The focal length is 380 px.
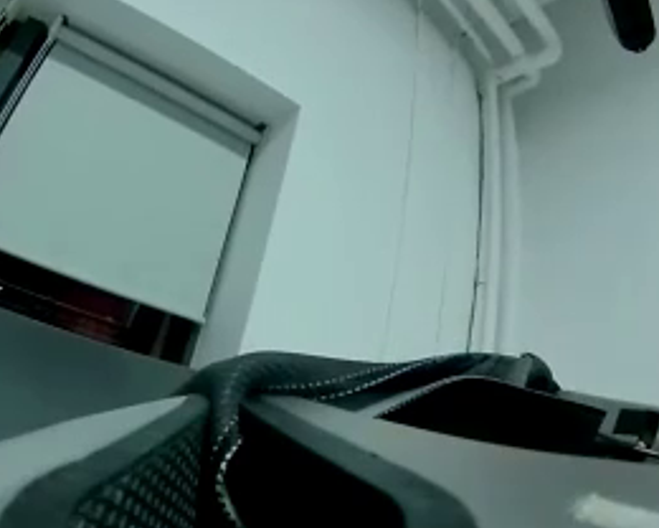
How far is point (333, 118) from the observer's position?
44.96 inches

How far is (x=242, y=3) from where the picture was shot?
940 millimetres

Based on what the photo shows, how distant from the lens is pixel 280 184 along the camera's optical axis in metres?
0.98

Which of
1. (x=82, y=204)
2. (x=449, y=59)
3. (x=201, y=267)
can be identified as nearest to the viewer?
(x=82, y=204)

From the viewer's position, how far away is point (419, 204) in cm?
142.7

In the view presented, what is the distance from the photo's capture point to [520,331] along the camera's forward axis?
1.73 meters

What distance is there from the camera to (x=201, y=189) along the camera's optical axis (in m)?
1.02

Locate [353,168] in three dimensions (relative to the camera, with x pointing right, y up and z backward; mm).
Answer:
(80, 290, -1183)

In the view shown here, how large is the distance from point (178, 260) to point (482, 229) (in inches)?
52.90

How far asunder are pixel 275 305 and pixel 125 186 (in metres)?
0.49

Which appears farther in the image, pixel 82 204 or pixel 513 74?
pixel 513 74

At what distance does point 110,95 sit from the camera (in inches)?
32.86

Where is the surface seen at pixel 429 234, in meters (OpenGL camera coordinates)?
(0.371, 0.103, -1.459)

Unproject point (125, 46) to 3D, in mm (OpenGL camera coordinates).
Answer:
(-523, 589, -823)

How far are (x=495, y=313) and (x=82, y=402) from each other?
5.137 ft

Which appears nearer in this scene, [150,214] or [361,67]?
[150,214]

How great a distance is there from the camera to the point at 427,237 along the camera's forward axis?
1.45m

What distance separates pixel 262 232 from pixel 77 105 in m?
0.59

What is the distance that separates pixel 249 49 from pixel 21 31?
0.64 meters

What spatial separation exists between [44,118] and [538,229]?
2030 millimetres

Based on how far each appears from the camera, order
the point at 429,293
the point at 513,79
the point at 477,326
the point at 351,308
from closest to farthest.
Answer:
the point at 351,308 → the point at 429,293 → the point at 477,326 → the point at 513,79

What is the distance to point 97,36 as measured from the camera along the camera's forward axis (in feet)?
2.56
